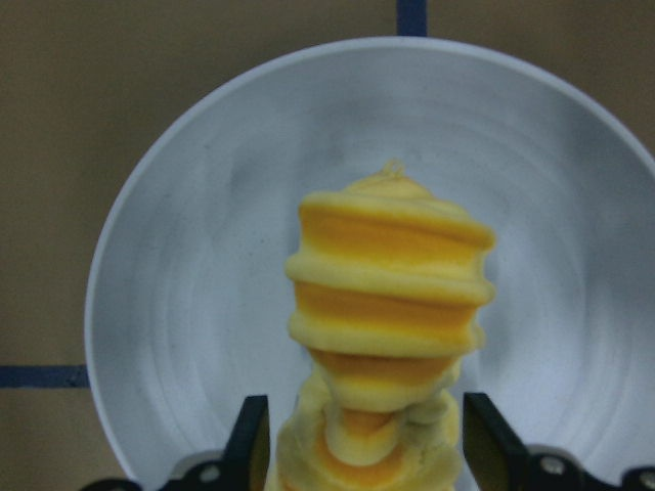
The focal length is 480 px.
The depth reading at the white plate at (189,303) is 179 mm.
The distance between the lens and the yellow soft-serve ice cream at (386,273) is 125 mm.
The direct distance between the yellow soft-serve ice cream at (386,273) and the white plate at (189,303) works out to 88 mm.
